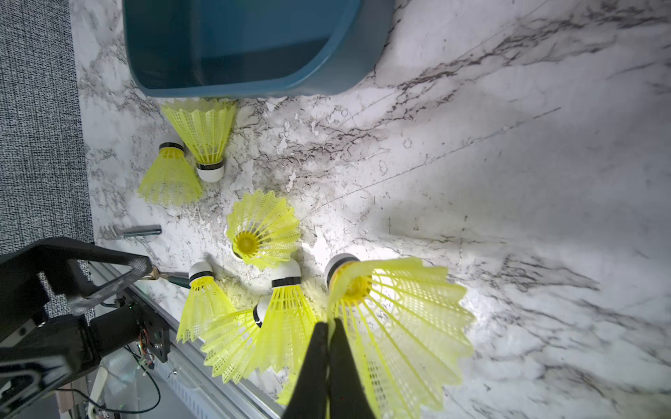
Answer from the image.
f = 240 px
<question>The spot at (338, 64) — depth (cm)?</question>
<answer>12.4</answer>
<question>How far from the spot at (275, 107) is the spot at (99, 385) (cm)?</question>
<answer>88.4</answer>
<question>The spot at (99, 385) or the spot at (275, 107), which one's closer?</question>
<answer>spot at (275, 107)</answer>
<question>Estimate the camera's range to the spot at (315, 142). Report lengths in cm.</question>
<answer>19.9</answer>
